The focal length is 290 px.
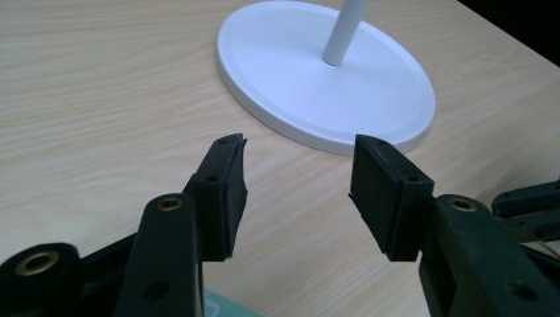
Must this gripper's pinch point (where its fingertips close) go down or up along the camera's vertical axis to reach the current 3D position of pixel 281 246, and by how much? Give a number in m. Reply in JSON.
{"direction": "down", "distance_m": 0.047}

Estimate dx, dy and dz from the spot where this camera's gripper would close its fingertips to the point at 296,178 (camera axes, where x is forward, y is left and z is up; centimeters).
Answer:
(8.0, -0.1, -1.2)

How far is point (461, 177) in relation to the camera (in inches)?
9.12

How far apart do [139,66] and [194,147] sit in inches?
3.49

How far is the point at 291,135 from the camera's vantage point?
208 millimetres

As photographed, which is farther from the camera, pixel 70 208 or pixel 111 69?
pixel 111 69

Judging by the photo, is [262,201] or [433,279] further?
[262,201]

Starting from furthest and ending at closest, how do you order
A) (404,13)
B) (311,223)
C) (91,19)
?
(404,13) > (91,19) > (311,223)

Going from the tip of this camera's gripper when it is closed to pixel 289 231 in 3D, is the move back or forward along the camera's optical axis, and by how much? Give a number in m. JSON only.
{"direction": "forward", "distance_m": 0.056}

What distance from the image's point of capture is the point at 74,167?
16.0cm

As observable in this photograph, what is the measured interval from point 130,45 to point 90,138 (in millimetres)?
99

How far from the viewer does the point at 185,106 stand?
0.678 ft

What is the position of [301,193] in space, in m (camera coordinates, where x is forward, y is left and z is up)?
(0.186, -0.014, -0.022)

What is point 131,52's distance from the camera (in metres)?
0.23

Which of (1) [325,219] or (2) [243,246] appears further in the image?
(1) [325,219]

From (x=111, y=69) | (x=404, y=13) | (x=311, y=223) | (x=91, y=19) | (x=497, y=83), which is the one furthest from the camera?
(x=404, y=13)

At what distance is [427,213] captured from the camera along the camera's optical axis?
7.7cm

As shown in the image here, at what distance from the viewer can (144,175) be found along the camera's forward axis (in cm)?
16.7

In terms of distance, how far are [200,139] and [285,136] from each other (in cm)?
6.1

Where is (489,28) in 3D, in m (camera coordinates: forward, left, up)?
(0.460, -0.339, 0.211)

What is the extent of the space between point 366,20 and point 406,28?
0.195 feet

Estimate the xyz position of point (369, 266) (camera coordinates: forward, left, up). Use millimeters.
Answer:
(167, -52, -63)

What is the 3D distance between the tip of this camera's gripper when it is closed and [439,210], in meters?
0.05

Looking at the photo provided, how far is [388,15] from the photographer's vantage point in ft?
1.29

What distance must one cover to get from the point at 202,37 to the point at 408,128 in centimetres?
19.8

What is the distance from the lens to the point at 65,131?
0.17 meters

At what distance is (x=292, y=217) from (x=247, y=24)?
19.4cm
